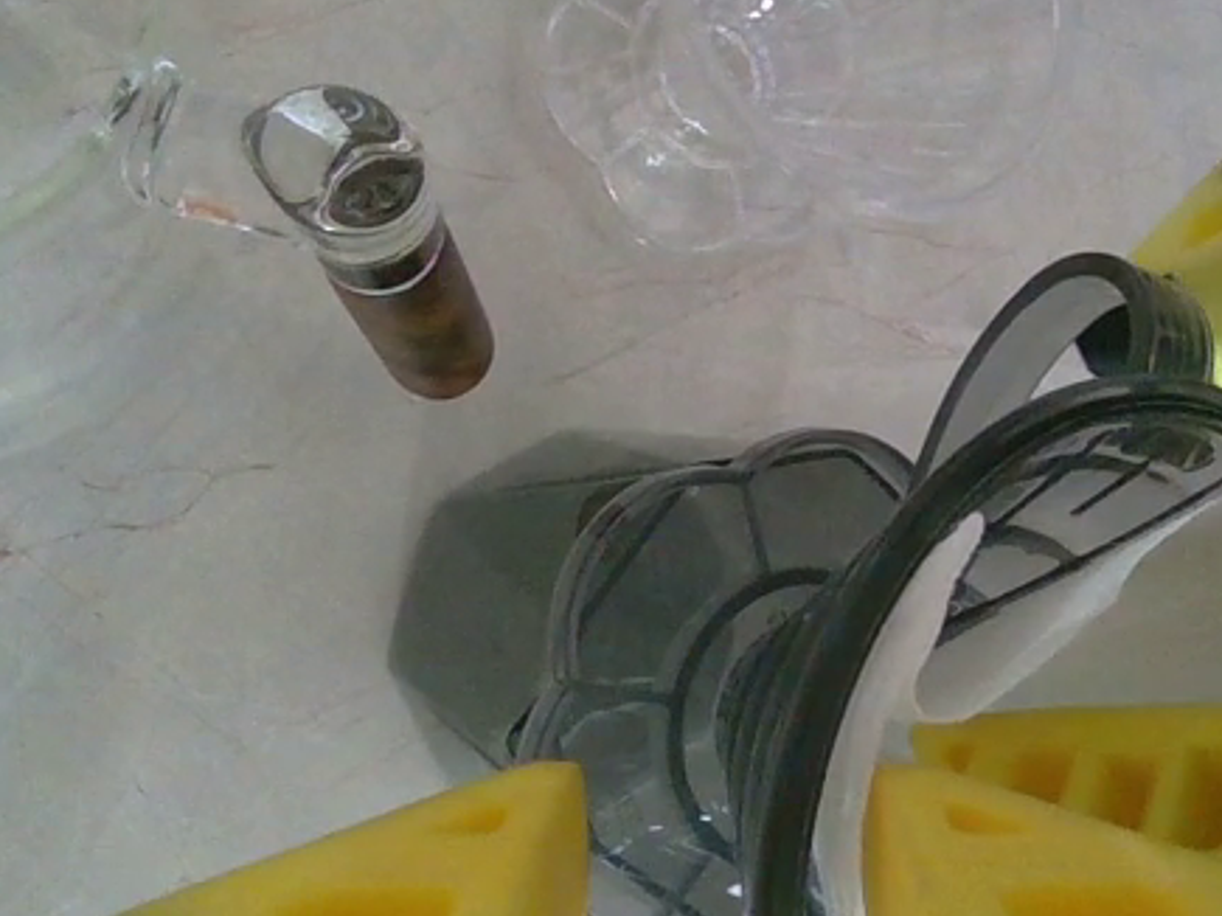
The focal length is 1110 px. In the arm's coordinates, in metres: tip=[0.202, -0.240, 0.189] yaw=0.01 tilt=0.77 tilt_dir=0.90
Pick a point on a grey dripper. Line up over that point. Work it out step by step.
Grey dripper: at (678, 653)
Going straight down, the gripper lands at: (312, 646)
Error right in the image: about 0.035 m
Error up in the image: about 0.006 m
Image right, in the arm's axes = (cos(yaw), sin(yaw)) = (cos(0.01), sin(0.01)) = (1.000, 0.010)
Image up, in the arm's axes = (-sin(yaw), cos(yaw)) = (-0.010, 1.000)
Move = error right * image right + error up * image up = 0.035 * (1.000, 0.010) + 0.006 * (-0.010, 1.000) = (0.035, 0.006) m
New position = tip + move = (0.202, -0.240) + (0.035, 0.006) = (0.237, -0.234) m
Length of the move = sqrt(0.035^2 + 0.006^2) = 0.036 m
Lined up before moving (within 0.02 m)? 0.036 >= 0.02, so no
